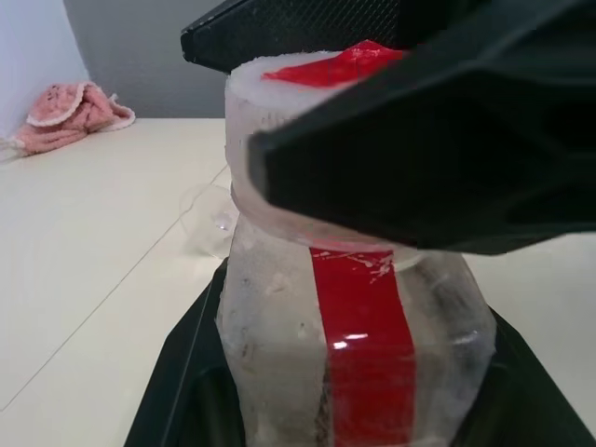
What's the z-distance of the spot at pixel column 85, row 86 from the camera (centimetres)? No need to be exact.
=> 62cm
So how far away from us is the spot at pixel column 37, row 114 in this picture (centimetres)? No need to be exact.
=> 60cm
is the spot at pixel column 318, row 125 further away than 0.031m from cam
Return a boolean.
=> true
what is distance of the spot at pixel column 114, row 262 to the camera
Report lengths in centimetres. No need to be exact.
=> 31cm
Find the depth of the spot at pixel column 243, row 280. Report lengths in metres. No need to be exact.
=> 0.06m
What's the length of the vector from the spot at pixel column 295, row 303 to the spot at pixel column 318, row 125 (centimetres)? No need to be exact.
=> 3cm
